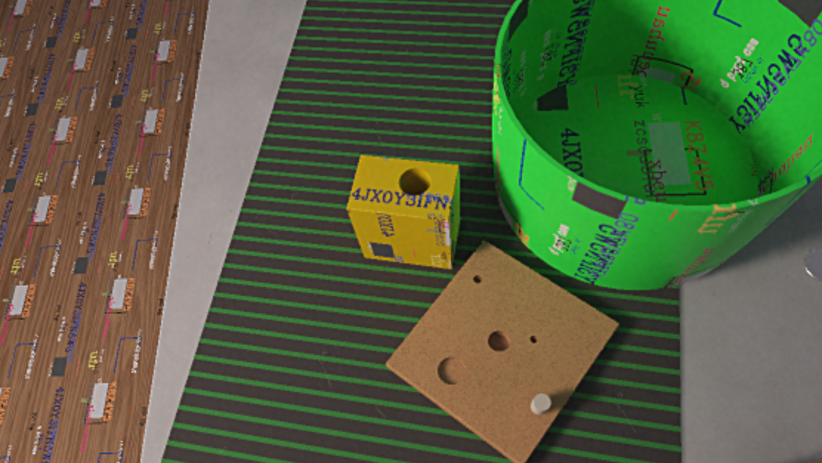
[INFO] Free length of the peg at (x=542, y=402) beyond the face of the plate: 14 millimeters
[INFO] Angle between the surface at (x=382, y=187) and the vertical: 90°
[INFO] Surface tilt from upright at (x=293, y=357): 90°
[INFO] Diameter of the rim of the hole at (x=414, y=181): 20 millimeters
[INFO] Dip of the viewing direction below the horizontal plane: 61°
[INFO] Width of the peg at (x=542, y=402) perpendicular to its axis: 10 millimeters
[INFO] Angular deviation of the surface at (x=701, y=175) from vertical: 90°
